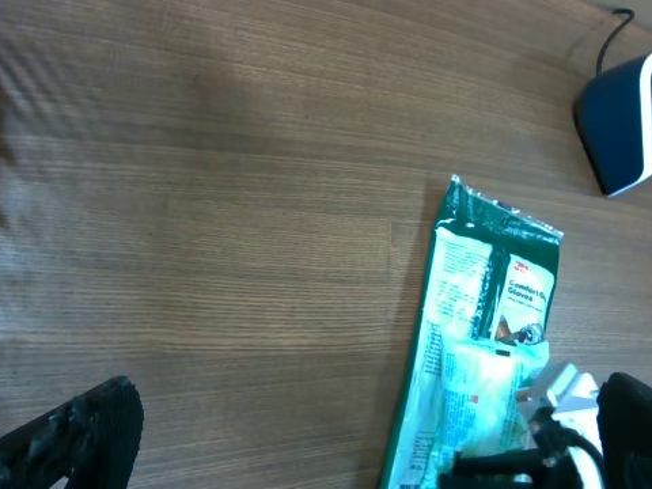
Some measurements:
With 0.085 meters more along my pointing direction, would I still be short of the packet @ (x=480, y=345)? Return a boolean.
true
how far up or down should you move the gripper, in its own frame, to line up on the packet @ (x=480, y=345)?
The up/down offset of the packet @ (x=480, y=345) from the tool axis, in the end effector's frame, is 0.145 meters down.
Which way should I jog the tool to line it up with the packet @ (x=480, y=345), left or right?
With the gripper as reference, the packet @ (x=480, y=345) sits to the right.
